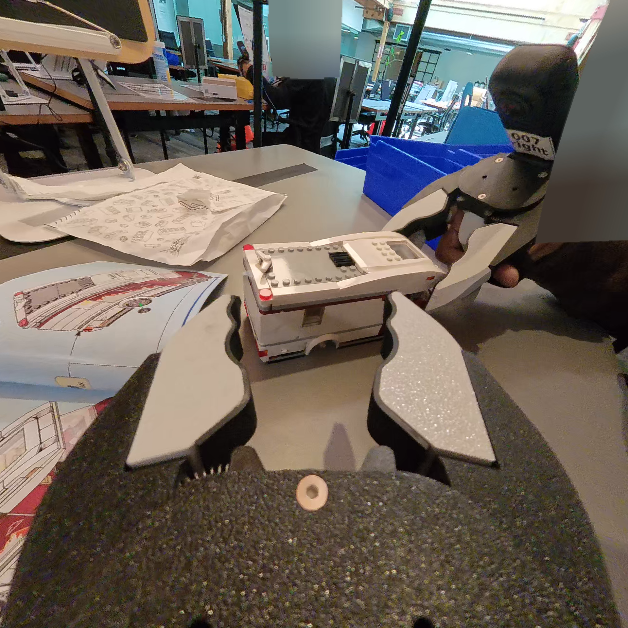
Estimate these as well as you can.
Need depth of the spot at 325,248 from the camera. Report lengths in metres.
0.218 metres
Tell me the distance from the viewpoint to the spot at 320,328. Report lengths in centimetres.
20.6 centimetres
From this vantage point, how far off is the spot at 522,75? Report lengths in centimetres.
15.9 centimetres
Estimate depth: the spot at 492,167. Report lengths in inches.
9.2 inches
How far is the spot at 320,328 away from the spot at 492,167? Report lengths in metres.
0.211 metres
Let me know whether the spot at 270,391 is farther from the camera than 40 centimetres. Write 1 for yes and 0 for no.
0
